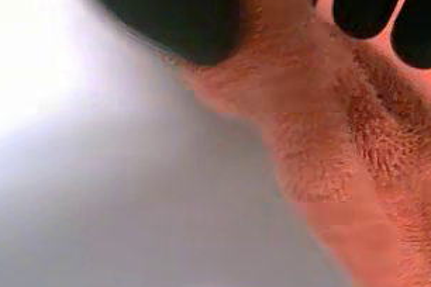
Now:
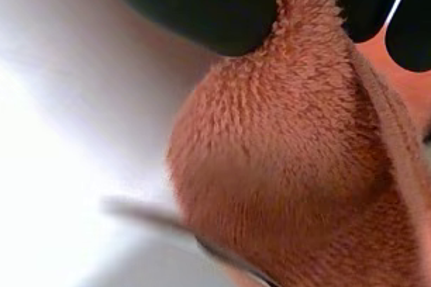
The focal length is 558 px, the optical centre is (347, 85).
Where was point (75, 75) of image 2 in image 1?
[269, 209]
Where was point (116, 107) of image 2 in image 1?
[294, 250]
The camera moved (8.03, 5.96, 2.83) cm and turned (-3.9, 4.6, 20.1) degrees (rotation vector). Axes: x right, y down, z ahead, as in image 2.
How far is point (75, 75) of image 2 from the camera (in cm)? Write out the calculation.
Same point in image 1: (269, 209)
Lens distortion: small
With the camera's turn undone = (269, 209) rotated by (3.9, -4.6, -20.1) degrees = (266, 198)
Disparity in x = 266 - 75 = 191 px
Pixels from centre = 266 - 347 = -81 px
Depth = (focal length · move right - pixels from centre · move ahead) / disparity = (558 · 8.03 - (-81) · 2.83) / 191 = (4480.74 - (-229.23)) / 191 = 4709.97 / 191 = 24.7 cm
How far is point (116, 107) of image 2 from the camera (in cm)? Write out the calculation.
Same point in image 1: (294, 250)
Lens distortion: small
With the camera's turn undone = (294, 250) rotated by (3.9, -4.6, -20.1) degrees = (304, 227)
Disparity in x = 304 - 116 = 188 px
Pixels from centre = 304 - 347 = -43 px
Depth = (focal length · move right - pixels from centre · move ahead) / disparity = (558 · 8.03 - (-43) · 2.83) / 188 = (4480.74 - (-121.69)) / 188 = 4602.43 / 188 = 24.5 cm
